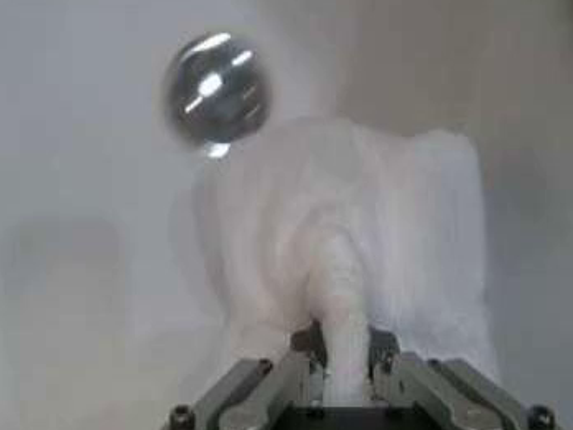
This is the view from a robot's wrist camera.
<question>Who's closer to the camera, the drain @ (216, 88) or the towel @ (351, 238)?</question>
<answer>The towel is closer to the camera.</answer>
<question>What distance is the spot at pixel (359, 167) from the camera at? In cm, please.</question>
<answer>Approximately 22.2 cm.</answer>
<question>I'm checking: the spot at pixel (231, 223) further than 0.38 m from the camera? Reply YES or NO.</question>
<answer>NO</answer>
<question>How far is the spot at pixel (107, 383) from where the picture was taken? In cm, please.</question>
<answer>Somewhere near 31.9 cm.</answer>
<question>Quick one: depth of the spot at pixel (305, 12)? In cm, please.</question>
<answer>It's roughly 32.3 cm from the lens.</answer>
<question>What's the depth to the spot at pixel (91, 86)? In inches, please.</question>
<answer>12.9 in, roughly.</answer>
